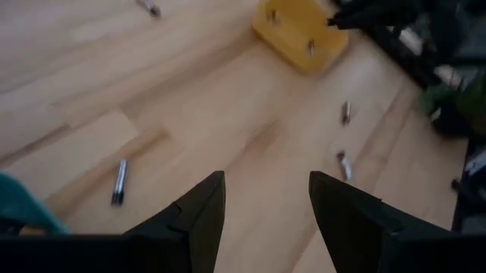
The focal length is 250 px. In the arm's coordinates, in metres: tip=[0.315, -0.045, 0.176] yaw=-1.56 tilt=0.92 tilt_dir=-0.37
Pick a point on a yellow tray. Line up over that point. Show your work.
Yellow tray: at (301, 30)
Where the gripper would land: (180, 229)
Offset right in the picture ~ 0.178 m
Offset up in the picture ~ 0.361 m
Picture right, in the arm's axes = (cos(yaw), sin(yaw)) = (cos(-1.56), sin(-1.56)) = (0.011, -1.000)
Picture up, in the arm's axes = (-sin(yaw), cos(yaw)) = (1.000, 0.011)
Move = offset right * picture right + offset up * picture up = 0.178 * (0.011, -1.000) + 0.361 * (1.000, 0.011) = (0.363, -0.174) m
Target = tip + move = (0.315, -0.045) + (0.363, -0.174) = (0.678, -0.219) m
Length of the move = sqrt(0.363**2 + (-0.174)**2) = 0.403 m
Already lined up (within 0.02 m)? 0.403 >= 0.02, so no
